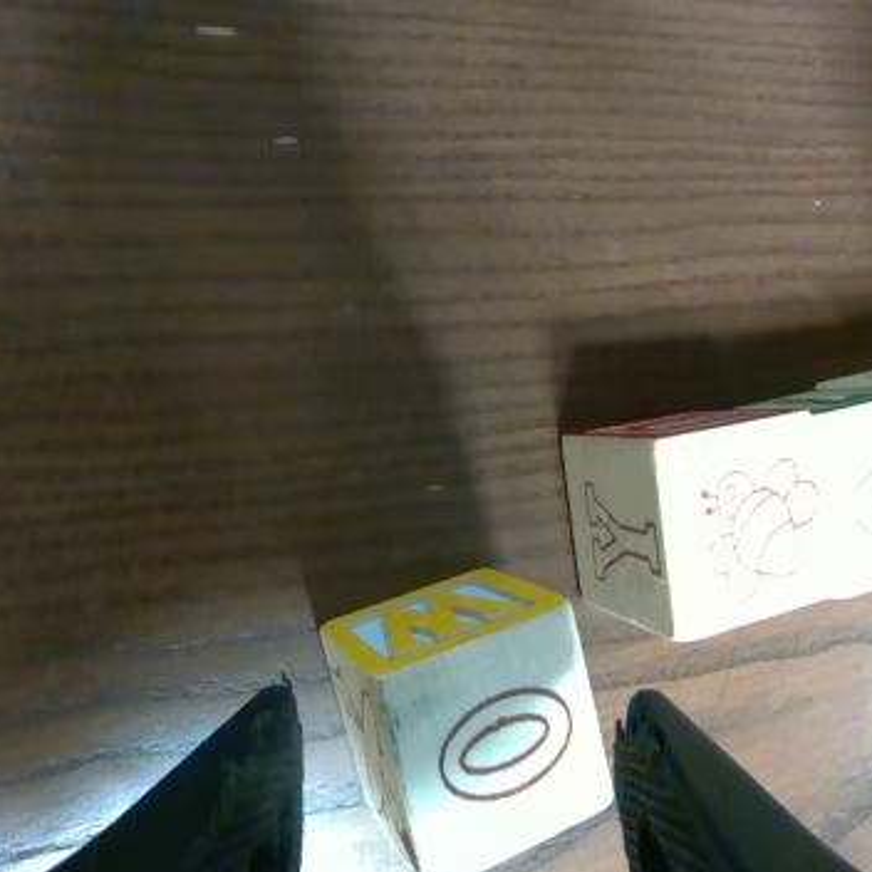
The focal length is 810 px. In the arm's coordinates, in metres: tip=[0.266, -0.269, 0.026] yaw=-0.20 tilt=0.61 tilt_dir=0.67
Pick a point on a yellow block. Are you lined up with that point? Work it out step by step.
Yellow block: pixel (432, 620)
Where the gripper would land, going straight down: (360, 658)
Offset right in the picture ≈ 0.003 m
Offset up in the picture ≈ 0.010 m
Picture right, in the arm's axes = (cos(yaw), sin(yaw)) = (cos(-0.20), sin(-0.20)) = (0.980, -0.199)
Picture up, in the arm's axes = (-sin(yaw), cos(yaw)) = (0.199, 0.980)
Move = offset right × picture right + offset up × picture up = 0.003 × (0.980, -0.199) + 0.010 × (0.199, 0.980) = (0.005, 0.009) m
Target = tip + move = (0.266, -0.269) + (0.005, 0.009) = (0.271, -0.260) m
Distance to move = √(0.005² + 0.009²) = 0.010 m
Lined up (within 0.02 m)? 0.010 < 0.02, so yes
